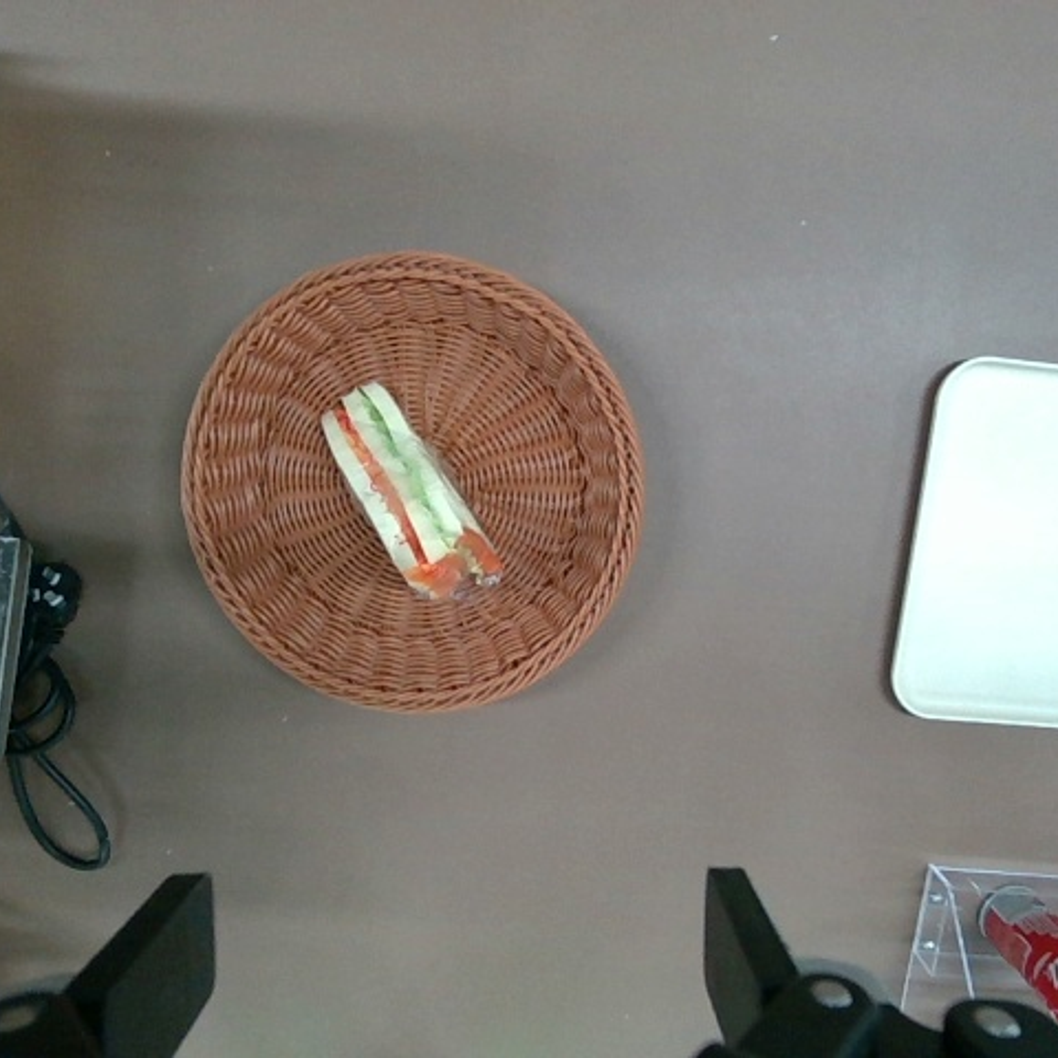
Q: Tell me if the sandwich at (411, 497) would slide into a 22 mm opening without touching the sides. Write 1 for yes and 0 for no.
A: 0
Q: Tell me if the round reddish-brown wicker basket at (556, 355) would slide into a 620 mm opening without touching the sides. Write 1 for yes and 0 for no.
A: 1
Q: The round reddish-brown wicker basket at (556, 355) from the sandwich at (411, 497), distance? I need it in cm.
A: approx. 13.4 cm
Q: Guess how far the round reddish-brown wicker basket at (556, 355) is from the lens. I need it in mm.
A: approx. 547 mm
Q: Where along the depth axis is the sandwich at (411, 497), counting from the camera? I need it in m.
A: approx. 0.497 m
